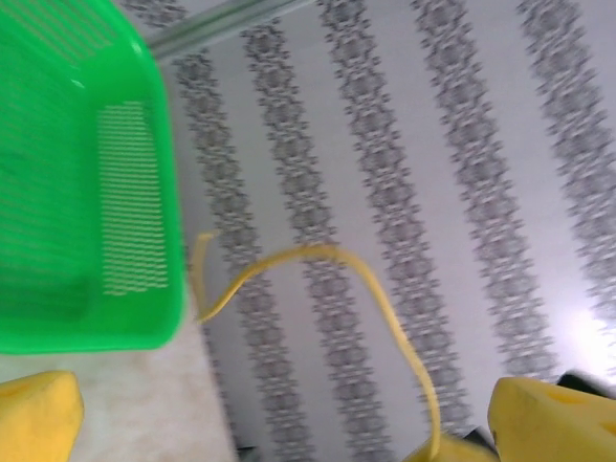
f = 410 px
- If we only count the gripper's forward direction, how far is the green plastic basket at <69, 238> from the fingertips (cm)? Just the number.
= 32.3
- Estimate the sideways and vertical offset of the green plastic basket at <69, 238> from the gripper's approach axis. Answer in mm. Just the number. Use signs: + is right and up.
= -229, -113
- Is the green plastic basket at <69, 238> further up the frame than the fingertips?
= yes
